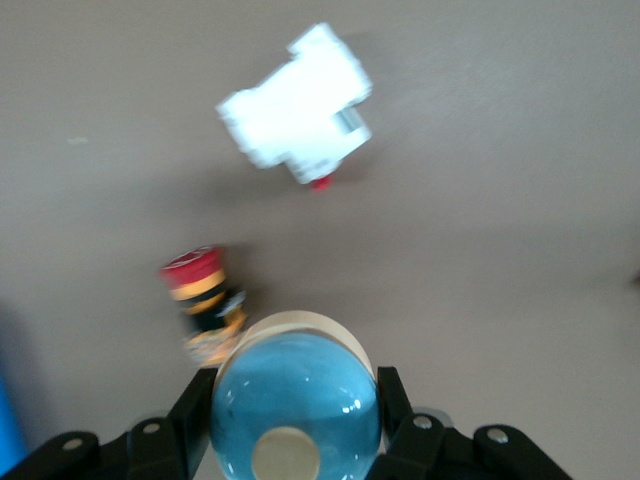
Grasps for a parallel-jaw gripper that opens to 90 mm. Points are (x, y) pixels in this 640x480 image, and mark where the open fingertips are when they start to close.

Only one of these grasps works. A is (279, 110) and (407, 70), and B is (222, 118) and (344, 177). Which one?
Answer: B

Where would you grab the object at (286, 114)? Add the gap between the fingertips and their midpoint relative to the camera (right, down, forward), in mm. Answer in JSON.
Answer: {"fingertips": [[285, 172], [312, 25]], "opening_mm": 90, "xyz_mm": [-15, -88, 243]}

